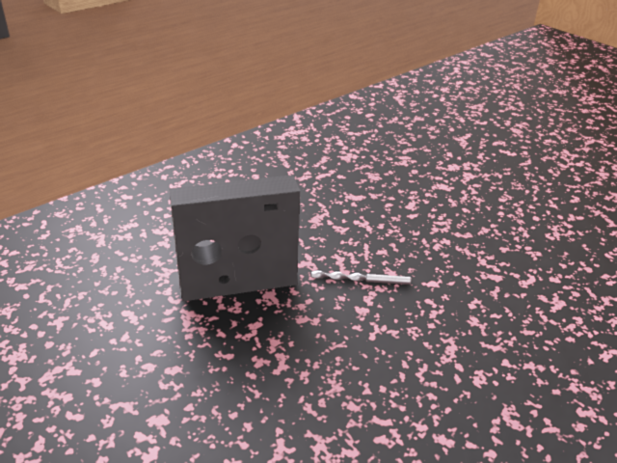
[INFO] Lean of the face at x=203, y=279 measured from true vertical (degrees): 0
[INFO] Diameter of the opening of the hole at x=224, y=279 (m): 0.010
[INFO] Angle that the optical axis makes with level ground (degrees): 37
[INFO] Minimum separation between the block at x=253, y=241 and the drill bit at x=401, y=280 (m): 0.014
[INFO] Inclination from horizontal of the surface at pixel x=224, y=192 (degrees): 0
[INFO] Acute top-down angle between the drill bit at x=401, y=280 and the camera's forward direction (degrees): 88
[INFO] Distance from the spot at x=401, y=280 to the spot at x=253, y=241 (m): 0.140
